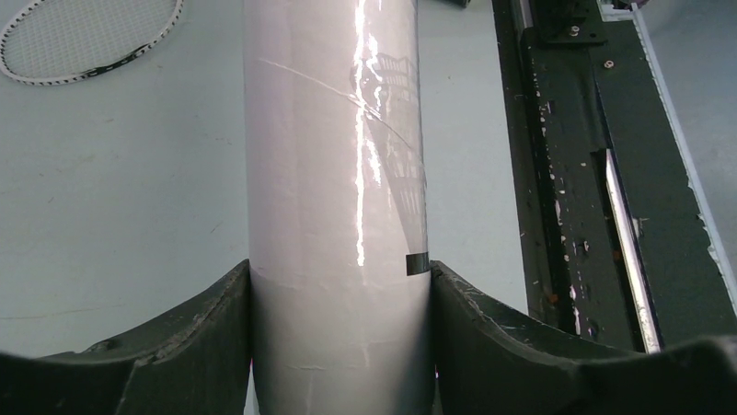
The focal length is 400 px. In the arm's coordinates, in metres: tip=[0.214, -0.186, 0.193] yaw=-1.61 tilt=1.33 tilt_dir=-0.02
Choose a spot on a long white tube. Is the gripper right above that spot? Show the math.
Long white tube: at (339, 184)
Spot straight below the gripper: (344, 269)
Gap right in the image ≈ 0.004 m
Gap up in the image ≈ 0.008 m
Image right, in the arm's axes = (cos(yaw), sin(yaw)) = (cos(-1.61), sin(-1.61)) = (-0.039, -0.999)
Image up, in the arm's axes = (-sin(yaw), cos(yaw)) = (0.999, -0.039)
Move = gap right × image right + gap up × image up = 0.004 × (-0.039, -0.999) + 0.008 × (0.999, -0.039) = (0.008, -0.004) m
New position = tip + move = (0.214, -0.186) + (0.008, -0.004) = (0.222, -0.190) m
Distance to move = √(0.008² + (-0.004)²) = 0.009 m
Lined up (within 0.02 m)? 0.009 < 0.02, so yes
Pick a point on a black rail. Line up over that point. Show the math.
Black rail: at (582, 184)
Spot straight below the gripper: (344, 269)
Gap right in the image ≈ 0.202 m
Gap up in the image ≈ 0.139 m
Image right, in the arm's axes = (cos(yaw), sin(yaw)) = (cos(-1.61), sin(-1.61)) = (-0.039, -0.999)
Image up, in the arm's axes = (-sin(yaw), cos(yaw)) = (0.999, -0.039)
Move = gap right × image right + gap up × image up = 0.202 × (-0.039, -0.999) + 0.139 × (0.999, -0.039) = (0.131, -0.207) m
New position = tip + move = (0.214, -0.186) + (0.131, -0.207) = (0.345, -0.393) m
Distance to move = √(0.131² + (-0.207)²) = 0.245 m
Lined up before the move (within 0.02 m)? 0.245 ≥ 0.02, so no
